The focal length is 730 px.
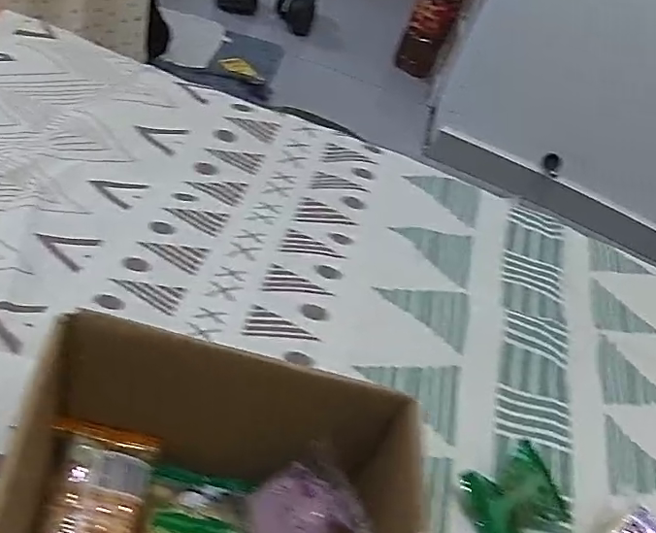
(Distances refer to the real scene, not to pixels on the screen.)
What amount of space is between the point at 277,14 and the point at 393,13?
0.500 metres

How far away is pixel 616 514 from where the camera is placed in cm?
41.5

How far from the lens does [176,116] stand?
0.620 m

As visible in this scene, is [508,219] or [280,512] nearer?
[280,512]

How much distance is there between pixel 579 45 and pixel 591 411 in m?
1.244

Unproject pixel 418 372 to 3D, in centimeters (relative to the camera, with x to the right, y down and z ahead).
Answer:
(5.9, 6.8, 46.2)

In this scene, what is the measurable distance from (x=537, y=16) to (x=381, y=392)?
1.429 metres

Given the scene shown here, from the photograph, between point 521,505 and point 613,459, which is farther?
point 613,459

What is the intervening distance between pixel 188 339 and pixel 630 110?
4.963ft

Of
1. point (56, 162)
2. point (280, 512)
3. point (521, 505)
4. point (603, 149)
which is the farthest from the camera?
point (603, 149)

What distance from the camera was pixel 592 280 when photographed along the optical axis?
60.9 centimetres

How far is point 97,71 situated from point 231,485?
18.13 inches

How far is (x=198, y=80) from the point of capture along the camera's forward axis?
1.617 meters

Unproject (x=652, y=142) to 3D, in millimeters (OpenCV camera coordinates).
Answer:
(748, -319, 1558)

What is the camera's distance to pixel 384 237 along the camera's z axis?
566 mm

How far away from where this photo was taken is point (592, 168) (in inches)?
64.60

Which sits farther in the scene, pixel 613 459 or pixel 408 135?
pixel 408 135

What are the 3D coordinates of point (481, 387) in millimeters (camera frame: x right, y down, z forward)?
(103, 79, 471)

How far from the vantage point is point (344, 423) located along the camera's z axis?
1.002ft

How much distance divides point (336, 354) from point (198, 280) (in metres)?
0.106

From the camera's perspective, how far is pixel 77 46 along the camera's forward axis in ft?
2.187

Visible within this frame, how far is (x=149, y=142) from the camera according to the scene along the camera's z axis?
0.584 m

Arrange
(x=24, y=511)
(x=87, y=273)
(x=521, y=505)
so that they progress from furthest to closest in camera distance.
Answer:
1. (x=87, y=273)
2. (x=521, y=505)
3. (x=24, y=511)
